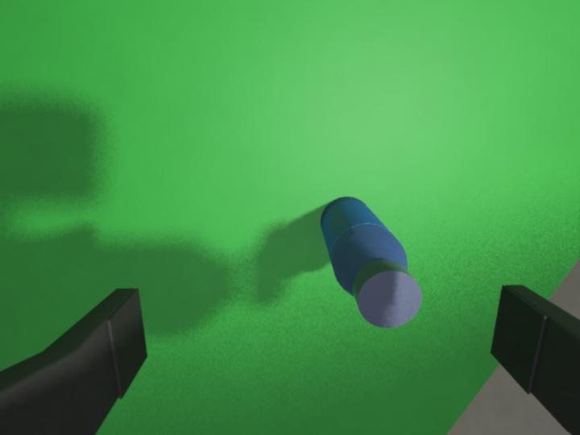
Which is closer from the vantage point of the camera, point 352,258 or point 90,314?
point 90,314

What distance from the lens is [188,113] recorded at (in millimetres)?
263

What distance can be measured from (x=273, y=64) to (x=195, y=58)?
0.06 m

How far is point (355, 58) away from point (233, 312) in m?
0.23

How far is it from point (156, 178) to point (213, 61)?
0.10m

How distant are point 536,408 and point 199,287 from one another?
63.9cm

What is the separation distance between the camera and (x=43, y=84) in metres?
0.26

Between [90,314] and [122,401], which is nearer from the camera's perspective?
[90,314]

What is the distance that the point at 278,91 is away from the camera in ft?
0.85

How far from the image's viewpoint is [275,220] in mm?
286

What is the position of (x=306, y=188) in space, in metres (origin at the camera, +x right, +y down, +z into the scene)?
(0.014, -0.024, 0.278)

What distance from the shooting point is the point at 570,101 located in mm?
260

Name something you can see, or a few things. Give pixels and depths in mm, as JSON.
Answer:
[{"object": "bottle", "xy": [370, 263], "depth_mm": 167}]

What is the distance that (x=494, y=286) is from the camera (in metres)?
0.30

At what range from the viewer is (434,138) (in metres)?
0.27

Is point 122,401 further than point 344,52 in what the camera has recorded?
Yes

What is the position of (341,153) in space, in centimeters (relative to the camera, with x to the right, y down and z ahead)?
(4.1, -5.1, 27.1)

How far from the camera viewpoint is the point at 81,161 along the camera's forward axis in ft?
0.90
